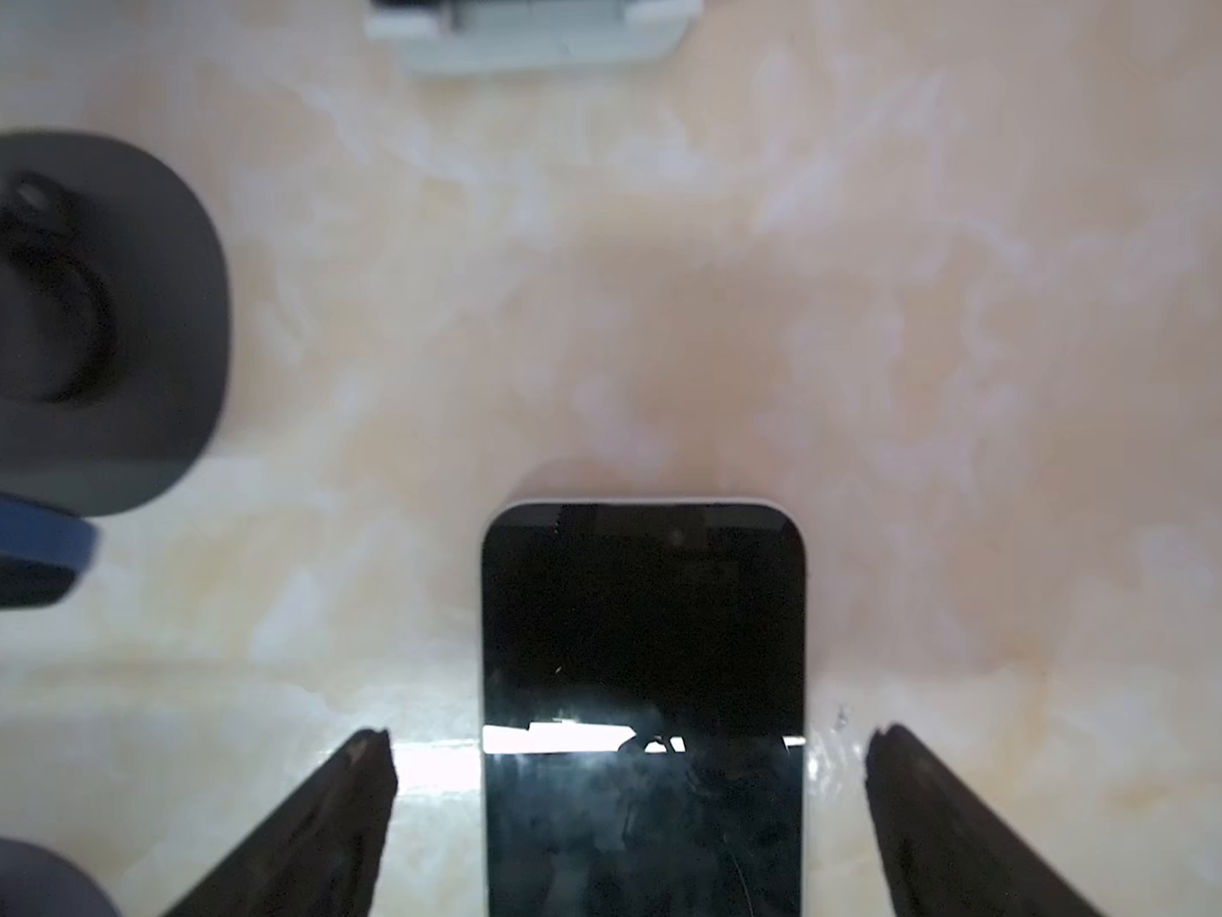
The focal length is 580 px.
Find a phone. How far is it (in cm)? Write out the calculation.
Pixel: (644, 604)
Edges: (483, 723), (803, 723)
Size in pixels = 803 - 483 = 320 px
Actual size ~ 6.9 cm
Depth = focal length * actual size / size in pixels = 580 * 6.9 / 320 = 12.5 cm
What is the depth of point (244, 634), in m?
0.135
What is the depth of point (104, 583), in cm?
13.6
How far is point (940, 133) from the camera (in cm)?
12.8
